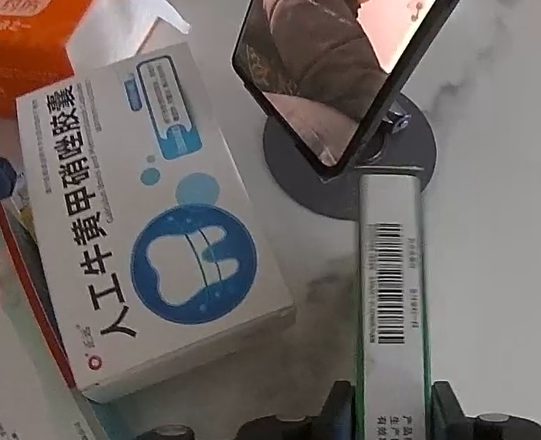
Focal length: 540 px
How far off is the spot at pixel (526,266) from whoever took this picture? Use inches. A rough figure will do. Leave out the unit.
10
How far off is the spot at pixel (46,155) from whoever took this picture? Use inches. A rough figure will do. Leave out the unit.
8
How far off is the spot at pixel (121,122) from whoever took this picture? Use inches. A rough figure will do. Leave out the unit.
8
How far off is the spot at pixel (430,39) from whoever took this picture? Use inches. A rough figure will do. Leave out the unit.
6
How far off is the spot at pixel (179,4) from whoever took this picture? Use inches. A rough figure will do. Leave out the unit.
12
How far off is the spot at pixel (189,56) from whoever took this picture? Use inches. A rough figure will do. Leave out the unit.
9
